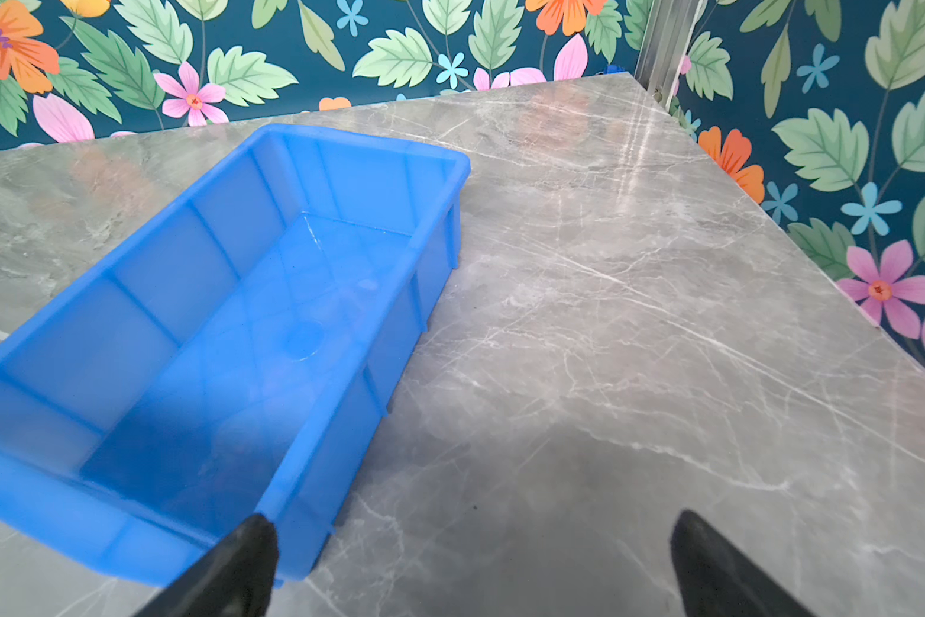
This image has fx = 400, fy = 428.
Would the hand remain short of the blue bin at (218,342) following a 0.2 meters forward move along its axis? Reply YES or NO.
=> NO
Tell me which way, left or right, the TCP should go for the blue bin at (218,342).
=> left
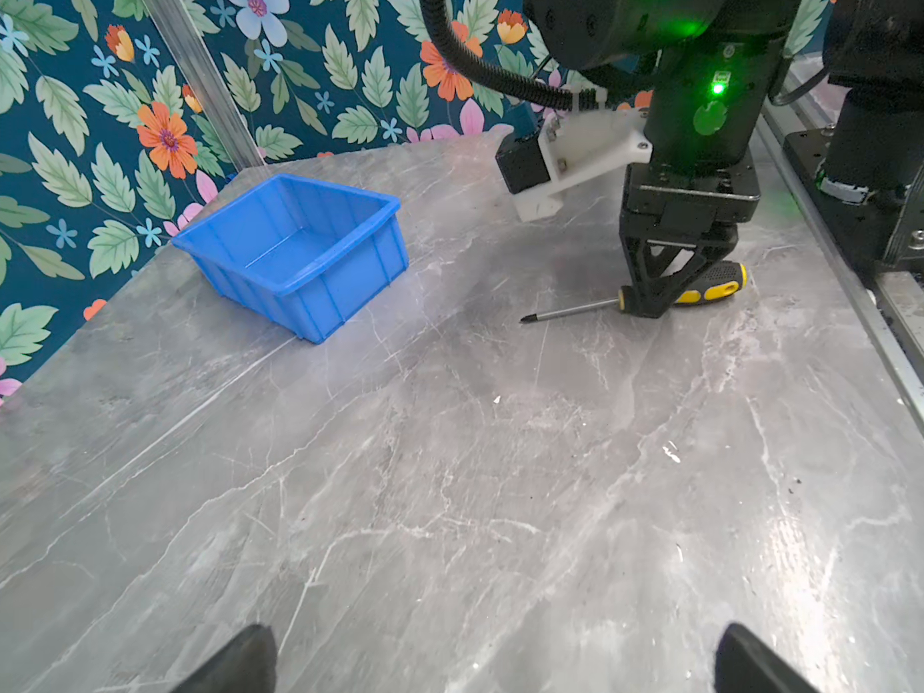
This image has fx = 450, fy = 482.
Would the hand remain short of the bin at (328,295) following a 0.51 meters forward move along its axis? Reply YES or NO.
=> NO
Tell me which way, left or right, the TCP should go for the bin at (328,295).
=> left
